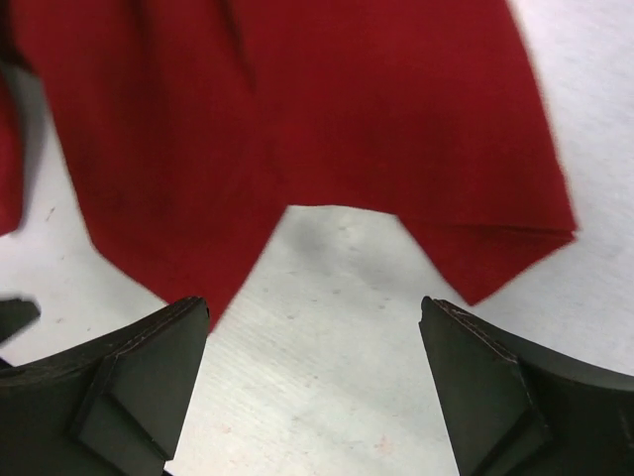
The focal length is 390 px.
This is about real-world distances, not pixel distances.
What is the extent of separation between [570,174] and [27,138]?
284 millimetres

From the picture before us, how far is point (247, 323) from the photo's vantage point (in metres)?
0.224

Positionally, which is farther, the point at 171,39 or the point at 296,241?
the point at 296,241

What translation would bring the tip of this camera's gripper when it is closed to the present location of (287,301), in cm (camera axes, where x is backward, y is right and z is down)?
(-6.3, -1.2, 1.7)

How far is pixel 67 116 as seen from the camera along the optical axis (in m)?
0.184

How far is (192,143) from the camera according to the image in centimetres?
19.0

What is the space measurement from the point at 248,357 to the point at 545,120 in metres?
0.193

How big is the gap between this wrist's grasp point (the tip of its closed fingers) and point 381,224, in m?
0.057

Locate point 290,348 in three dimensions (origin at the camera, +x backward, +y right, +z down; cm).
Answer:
(-22.1, -1.4, 6.3)

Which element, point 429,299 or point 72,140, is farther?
point 72,140

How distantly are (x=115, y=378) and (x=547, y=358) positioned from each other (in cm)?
9.2

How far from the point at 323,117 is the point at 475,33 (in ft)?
0.228

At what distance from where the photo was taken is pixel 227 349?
0.233 metres

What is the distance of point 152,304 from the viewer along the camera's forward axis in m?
0.239

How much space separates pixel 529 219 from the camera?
0.166 m

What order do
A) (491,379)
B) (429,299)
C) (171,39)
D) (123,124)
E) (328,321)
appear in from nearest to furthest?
1. (491,379)
2. (429,299)
3. (171,39)
4. (123,124)
5. (328,321)

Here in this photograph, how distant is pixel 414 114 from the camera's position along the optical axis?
0.546 ft

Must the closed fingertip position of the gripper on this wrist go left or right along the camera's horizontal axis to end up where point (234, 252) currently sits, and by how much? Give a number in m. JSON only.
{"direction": "left", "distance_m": 0.041}

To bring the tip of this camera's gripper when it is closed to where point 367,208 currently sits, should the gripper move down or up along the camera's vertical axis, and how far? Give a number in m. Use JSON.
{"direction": "up", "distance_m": 0.032}

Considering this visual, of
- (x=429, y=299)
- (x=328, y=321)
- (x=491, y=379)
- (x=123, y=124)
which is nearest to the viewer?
(x=491, y=379)

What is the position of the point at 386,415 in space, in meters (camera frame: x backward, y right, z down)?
(-0.217, 0.040, 0.100)

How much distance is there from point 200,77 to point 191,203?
65 millimetres

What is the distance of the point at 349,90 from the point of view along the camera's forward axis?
17.0cm

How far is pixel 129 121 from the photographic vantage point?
0.604 feet

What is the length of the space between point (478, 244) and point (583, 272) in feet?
0.150

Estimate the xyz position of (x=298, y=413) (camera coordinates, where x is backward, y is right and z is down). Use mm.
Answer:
(-233, -10, 106)

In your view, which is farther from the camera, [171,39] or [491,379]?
[171,39]
